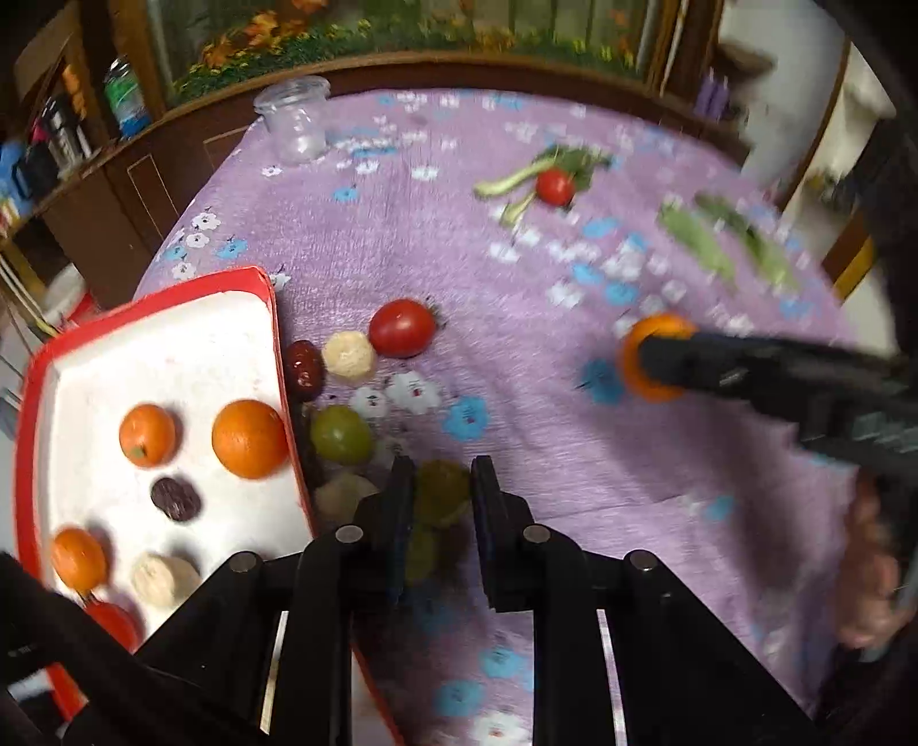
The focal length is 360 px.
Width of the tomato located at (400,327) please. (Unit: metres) around 0.03 m
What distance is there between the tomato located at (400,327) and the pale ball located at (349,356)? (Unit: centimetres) around 3 cm
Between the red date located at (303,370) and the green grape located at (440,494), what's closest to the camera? the green grape
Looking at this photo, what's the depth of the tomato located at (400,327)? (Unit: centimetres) around 17 cm
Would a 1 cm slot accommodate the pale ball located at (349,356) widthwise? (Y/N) N
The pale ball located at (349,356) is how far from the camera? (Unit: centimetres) around 17 cm
